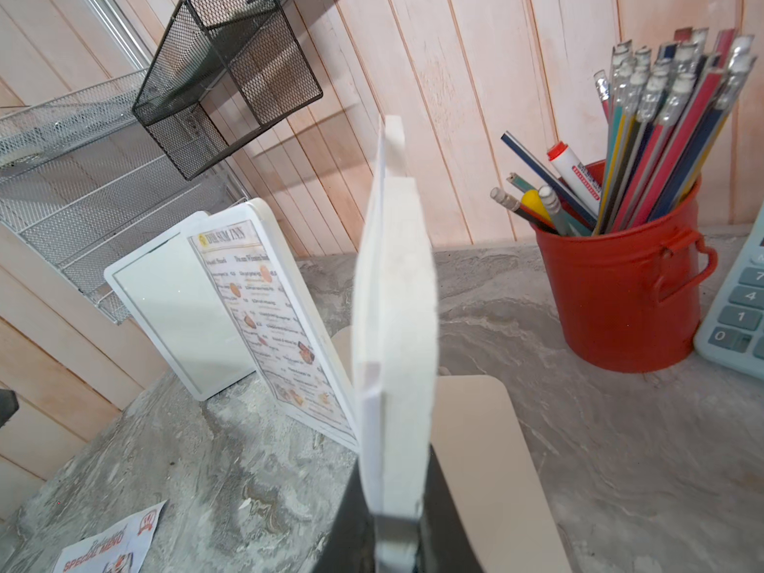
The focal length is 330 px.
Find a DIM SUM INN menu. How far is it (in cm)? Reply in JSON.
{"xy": [230, 248], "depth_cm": 26.5}
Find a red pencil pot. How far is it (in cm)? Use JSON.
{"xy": [627, 277], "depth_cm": 20.2}
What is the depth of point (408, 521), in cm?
6.1
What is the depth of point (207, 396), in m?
0.496
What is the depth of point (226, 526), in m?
0.308
